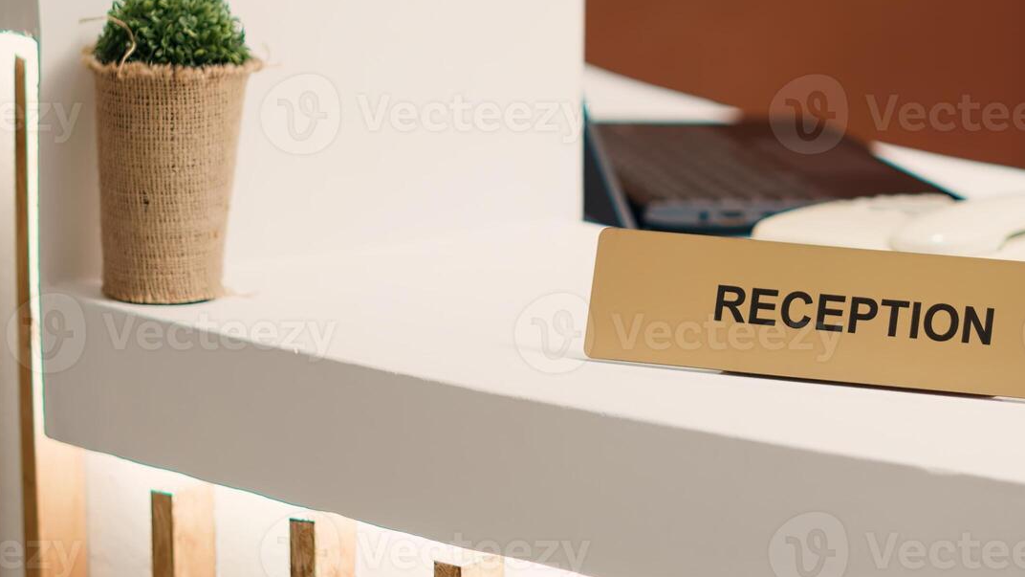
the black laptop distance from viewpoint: 1.5 m
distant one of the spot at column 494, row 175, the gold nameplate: The spot at column 494, row 175
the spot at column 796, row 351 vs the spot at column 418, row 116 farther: The spot at column 418, row 116
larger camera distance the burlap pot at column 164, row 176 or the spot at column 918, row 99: The spot at column 918, row 99
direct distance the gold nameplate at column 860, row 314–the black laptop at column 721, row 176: 0.4 m
